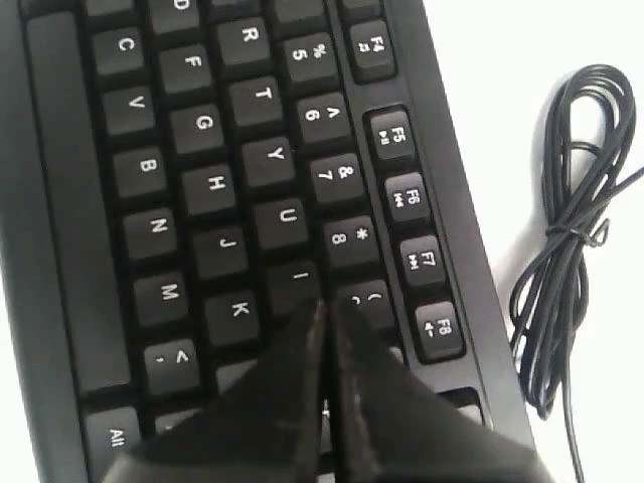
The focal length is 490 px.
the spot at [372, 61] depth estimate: 0.15 m
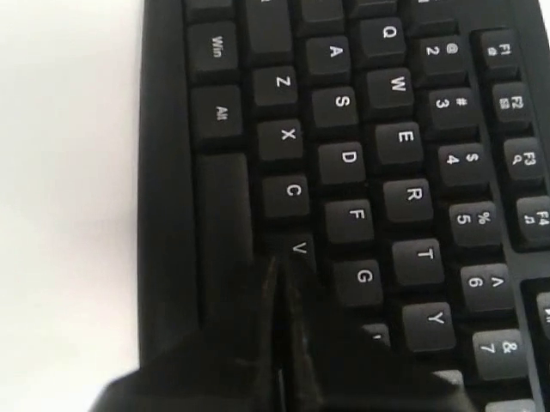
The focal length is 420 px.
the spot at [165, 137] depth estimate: 0.14 m
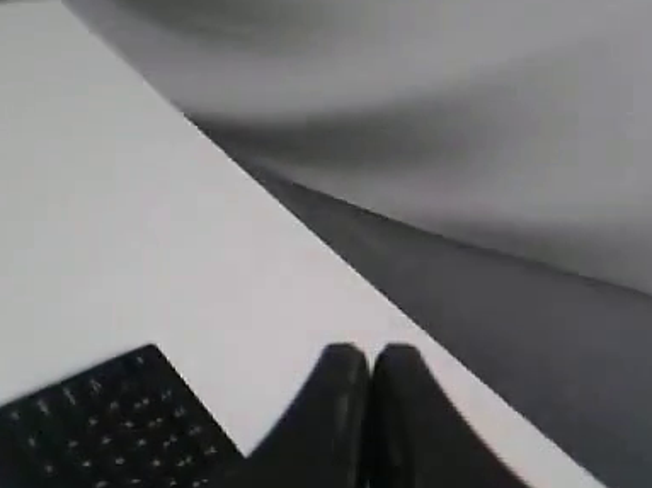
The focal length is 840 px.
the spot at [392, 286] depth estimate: 1.10 m
